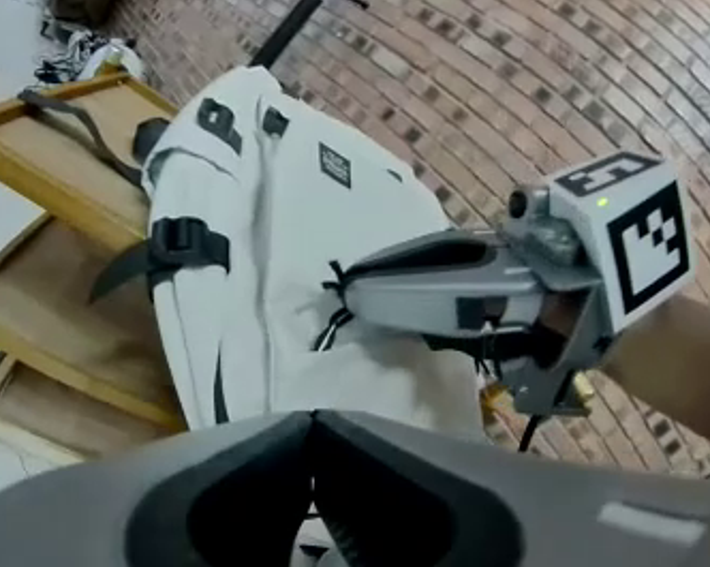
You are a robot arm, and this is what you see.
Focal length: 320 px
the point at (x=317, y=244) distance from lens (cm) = 22.1
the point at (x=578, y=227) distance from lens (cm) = 15.1
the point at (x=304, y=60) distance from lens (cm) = 93.9
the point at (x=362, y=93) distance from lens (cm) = 87.8
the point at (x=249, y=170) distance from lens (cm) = 24.9
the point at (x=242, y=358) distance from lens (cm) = 17.8
